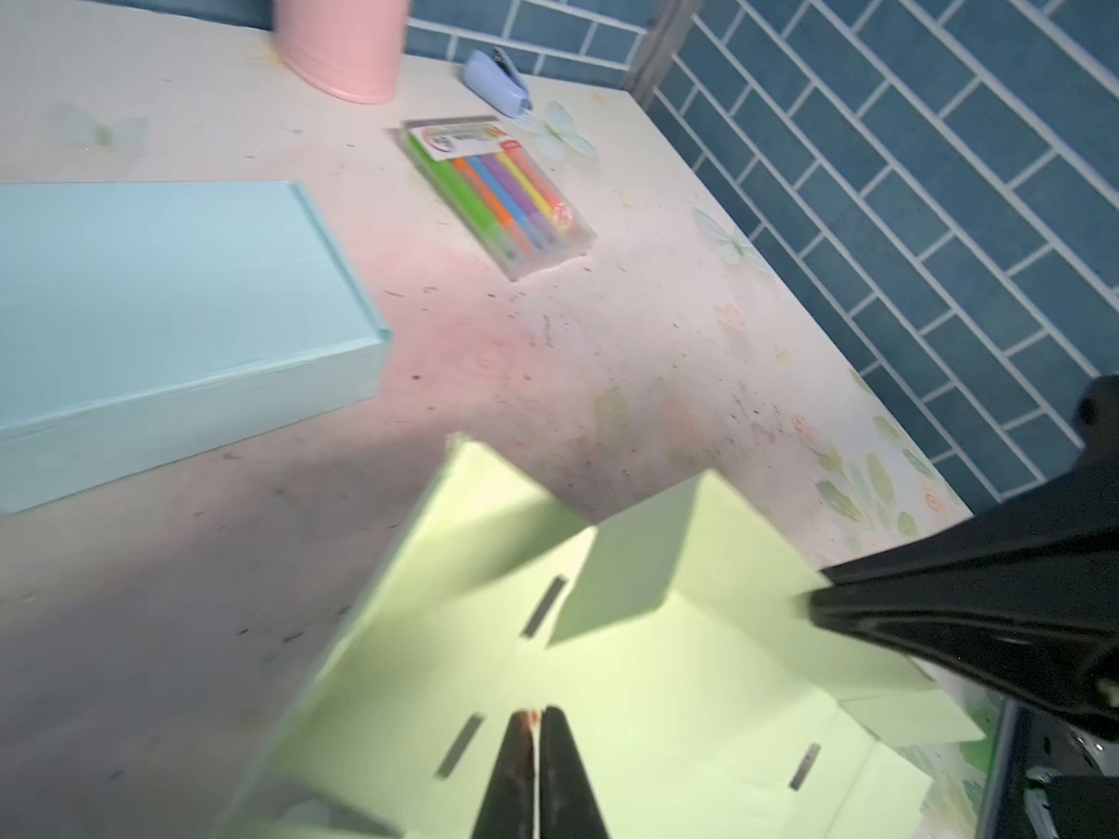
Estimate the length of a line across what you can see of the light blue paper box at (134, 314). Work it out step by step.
Real size ≈ 11.8 cm
Edges: (133, 184), (136, 471)
Size in pixels = √((136 - 133)² + (471 - 184)²) = 287 px
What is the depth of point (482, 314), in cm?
32.3
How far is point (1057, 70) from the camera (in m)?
0.416
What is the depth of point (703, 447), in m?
0.360
